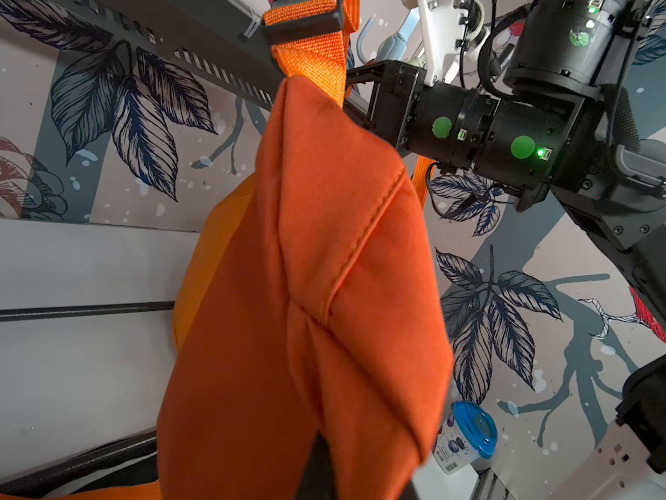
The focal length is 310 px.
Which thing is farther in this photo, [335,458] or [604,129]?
[604,129]

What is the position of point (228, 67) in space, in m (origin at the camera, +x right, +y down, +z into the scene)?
(-0.137, -0.227, 0.414)

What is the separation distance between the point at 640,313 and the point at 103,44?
37.54 inches

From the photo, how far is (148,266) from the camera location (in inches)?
22.89

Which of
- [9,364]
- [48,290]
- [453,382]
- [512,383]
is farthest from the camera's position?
[453,382]

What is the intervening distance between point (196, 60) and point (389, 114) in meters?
0.289

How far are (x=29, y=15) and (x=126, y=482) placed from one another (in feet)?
1.738

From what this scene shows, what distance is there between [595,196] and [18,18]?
25.51 inches

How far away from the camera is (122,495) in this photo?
335mm

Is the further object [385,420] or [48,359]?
[48,359]

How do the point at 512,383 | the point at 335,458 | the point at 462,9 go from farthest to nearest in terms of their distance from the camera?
the point at 512,383 → the point at 462,9 → the point at 335,458

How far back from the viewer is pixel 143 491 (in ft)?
1.138

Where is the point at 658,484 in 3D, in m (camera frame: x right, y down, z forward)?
(0.293, 0.196, 0.274)

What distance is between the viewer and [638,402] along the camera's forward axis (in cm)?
30.6

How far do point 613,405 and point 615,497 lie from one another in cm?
35.3

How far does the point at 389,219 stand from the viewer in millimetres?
77

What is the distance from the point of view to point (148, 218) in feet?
2.220

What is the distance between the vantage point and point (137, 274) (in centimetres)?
55.5

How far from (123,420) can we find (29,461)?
0.079 m

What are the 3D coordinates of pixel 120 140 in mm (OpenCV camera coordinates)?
(-365, -178, 558)

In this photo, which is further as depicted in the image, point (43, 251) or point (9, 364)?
point (43, 251)

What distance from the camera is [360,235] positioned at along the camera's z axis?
0.076 m

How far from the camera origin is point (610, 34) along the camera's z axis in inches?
7.16
